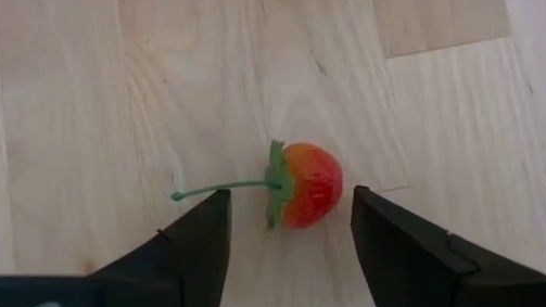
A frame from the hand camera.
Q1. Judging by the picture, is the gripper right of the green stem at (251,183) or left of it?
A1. right

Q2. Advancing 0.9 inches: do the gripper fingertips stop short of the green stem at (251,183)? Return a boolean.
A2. False

